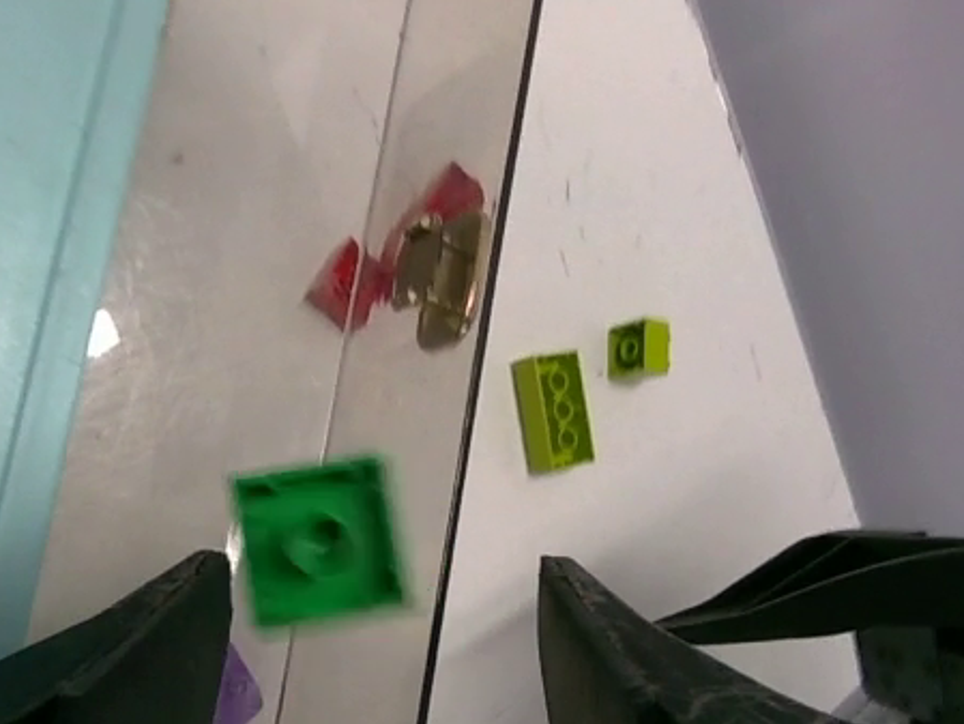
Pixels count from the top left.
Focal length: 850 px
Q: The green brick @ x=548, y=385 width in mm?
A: I'd put it at 38 millimetres.
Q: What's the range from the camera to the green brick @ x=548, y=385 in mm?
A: Its depth is about 463 millimetres.
